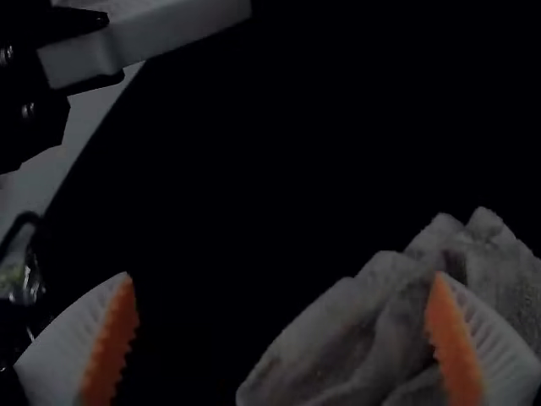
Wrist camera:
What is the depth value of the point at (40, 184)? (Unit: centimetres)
I'd estimate 48.5 centimetres.

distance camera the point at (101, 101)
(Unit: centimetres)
I'd say 44.7 centimetres.

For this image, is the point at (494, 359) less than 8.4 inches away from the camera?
yes

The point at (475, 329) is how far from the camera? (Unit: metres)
That's 0.105 metres.

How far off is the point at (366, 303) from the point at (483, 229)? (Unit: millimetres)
Roughly 51 millimetres.

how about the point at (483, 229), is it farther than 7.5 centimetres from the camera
yes

